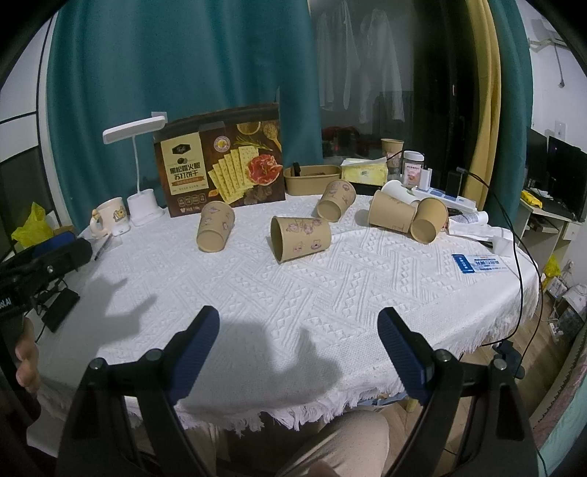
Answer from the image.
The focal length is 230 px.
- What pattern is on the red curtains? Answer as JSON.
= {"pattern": null, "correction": "The curtains aren't red; they are teal and yellow, and look plain."}
- Measure the straight-line distance from the point at x=432, y=312 to the white tablecloth at x=329, y=293. Give it in inches. Number only.
= 5.7
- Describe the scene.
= A table covered with a textured white cloth holds several brown paper cups, most of them lying on their sides, along with a lamp, a printed food box and other items toward the back. Teal and yellow curtains hang around a dark window behind it. Black robot gripper parts show at the bottom and left, and a person's legs in beige trousers are visible below the table edge.
- Estimate the extra distance from the camera to the point at x=195, y=247 compared with the point at x=306, y=385. Give it in inches. Number only.
= 8.9
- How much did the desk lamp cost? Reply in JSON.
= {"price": null, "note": "The photo can't show what the lamp cost."}
- From the camera, how far is the point at x=243, y=235 in inches? Number only.
= 17.5
- Estimate the distance from the camera to the white tablecloth at x=329, y=293. Give it in inches. Number only.
= 11.7
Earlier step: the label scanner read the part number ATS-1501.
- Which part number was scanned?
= The scanned part number was ATS-1501.
